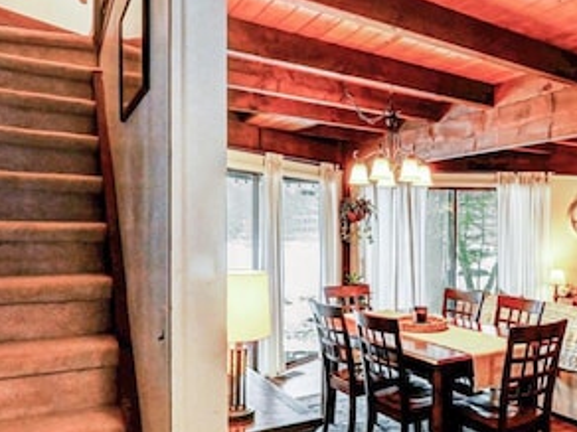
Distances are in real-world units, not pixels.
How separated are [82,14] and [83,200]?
2.24 meters

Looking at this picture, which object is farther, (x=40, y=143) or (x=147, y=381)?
(x=40, y=143)

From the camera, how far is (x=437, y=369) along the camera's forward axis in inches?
111

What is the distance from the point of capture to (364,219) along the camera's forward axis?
606cm

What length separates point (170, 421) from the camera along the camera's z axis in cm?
125

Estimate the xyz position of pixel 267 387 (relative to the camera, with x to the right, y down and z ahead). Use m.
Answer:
(-0.06, 0.78, 2.42)

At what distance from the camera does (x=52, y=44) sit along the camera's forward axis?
3172 millimetres

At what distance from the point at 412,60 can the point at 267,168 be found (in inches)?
91.5

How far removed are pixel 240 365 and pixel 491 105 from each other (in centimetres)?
285

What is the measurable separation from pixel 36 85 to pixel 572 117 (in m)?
3.17

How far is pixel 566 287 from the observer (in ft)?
21.3

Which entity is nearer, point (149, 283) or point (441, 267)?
point (149, 283)

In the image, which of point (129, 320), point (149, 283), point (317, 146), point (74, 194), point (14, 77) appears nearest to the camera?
point (149, 283)

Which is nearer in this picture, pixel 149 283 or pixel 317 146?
pixel 149 283

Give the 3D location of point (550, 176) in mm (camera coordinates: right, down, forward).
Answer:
(3535, -533, 6486)

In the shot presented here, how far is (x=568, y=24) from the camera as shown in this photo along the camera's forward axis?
2.62 meters

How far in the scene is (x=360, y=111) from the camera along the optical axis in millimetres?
4133

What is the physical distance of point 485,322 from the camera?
4.31m

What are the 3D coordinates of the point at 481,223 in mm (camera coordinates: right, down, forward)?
(2637, 110, 6719)

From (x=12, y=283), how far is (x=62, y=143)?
811 mm

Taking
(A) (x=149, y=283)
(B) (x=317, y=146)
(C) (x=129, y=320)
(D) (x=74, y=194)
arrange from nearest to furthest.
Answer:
1. (A) (x=149, y=283)
2. (C) (x=129, y=320)
3. (D) (x=74, y=194)
4. (B) (x=317, y=146)

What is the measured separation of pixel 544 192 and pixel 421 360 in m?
4.57

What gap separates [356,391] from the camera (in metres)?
3.48
